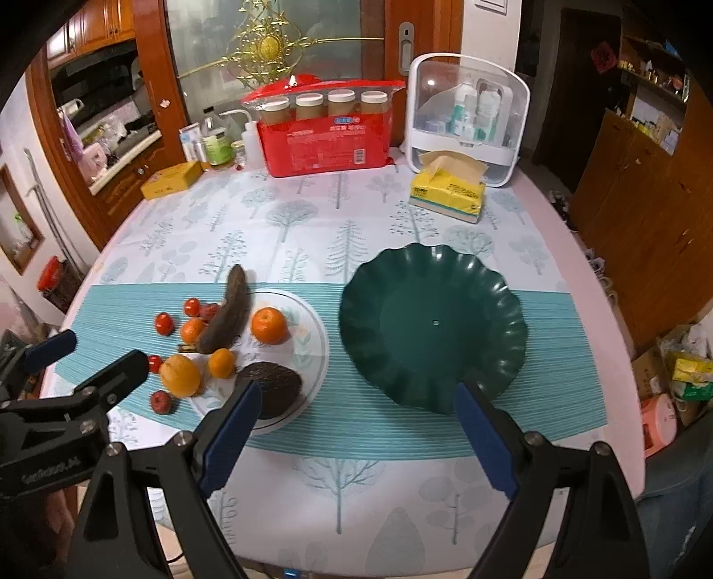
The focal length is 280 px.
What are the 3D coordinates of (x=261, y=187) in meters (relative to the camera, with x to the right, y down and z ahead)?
(-0.217, -0.268, 0.545)

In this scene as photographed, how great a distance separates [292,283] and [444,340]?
220 millimetres

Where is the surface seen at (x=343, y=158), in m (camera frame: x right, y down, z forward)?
(-0.031, -0.327, 0.539)

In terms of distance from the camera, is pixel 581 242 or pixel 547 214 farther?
pixel 581 242

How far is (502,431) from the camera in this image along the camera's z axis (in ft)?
0.248

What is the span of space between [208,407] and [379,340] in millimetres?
223

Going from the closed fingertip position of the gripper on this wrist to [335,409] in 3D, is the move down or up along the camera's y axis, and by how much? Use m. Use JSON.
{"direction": "down", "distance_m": 0.074}

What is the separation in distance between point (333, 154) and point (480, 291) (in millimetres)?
418

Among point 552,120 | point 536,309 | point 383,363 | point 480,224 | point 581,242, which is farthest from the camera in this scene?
point 552,120

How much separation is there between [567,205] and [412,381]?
2380mm

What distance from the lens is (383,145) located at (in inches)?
20.75

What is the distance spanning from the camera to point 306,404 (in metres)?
0.281

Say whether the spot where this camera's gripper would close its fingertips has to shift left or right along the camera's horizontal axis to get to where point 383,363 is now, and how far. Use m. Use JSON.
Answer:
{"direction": "right", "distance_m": 0.027}

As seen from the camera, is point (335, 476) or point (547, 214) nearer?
point (335, 476)

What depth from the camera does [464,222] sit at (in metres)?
0.455

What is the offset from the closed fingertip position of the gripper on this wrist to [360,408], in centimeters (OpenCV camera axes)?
(0.2, 7.3, 14.9)

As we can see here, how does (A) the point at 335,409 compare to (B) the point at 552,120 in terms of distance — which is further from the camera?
(B) the point at 552,120

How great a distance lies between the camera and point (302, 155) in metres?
0.516

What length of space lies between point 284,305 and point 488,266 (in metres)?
0.312

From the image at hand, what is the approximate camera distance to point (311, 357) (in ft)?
1.031

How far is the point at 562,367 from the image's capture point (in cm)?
28.7

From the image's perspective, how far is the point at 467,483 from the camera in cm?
22.3

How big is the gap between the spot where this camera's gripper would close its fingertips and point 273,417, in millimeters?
166

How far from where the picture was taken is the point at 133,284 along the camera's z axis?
39.3cm

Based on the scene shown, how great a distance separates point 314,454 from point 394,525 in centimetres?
11.2

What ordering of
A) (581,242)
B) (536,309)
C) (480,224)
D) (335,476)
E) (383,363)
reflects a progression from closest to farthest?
(335,476) < (383,363) < (536,309) < (480,224) < (581,242)

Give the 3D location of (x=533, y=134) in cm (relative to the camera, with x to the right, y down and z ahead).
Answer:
(194.8, -191.2, 210.4)
